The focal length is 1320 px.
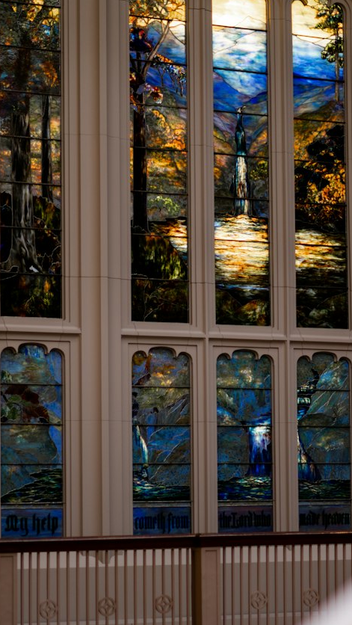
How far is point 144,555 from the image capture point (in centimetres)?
966

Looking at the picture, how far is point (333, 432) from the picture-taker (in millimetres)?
14308

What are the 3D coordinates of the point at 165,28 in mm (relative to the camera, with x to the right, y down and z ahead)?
(-109, -3007, 14082)

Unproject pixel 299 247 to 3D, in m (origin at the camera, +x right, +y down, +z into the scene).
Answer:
(1.35, -0.71, 14.40)

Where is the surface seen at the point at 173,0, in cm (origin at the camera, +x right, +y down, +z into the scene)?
(-2, -333, 1417)

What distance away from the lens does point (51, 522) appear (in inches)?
512

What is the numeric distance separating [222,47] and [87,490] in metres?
5.03

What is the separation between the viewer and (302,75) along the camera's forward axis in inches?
578

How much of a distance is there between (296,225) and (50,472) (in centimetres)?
385

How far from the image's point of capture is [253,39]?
14574 mm

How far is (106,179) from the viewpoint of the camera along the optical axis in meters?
13.5

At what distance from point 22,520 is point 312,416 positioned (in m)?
3.42

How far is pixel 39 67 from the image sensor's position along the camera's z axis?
13516mm

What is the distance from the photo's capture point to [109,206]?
13480mm

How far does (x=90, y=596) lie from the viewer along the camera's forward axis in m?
12.5

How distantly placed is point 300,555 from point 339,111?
6.35m

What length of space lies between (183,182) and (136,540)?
17.1 ft

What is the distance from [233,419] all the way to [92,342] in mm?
1820
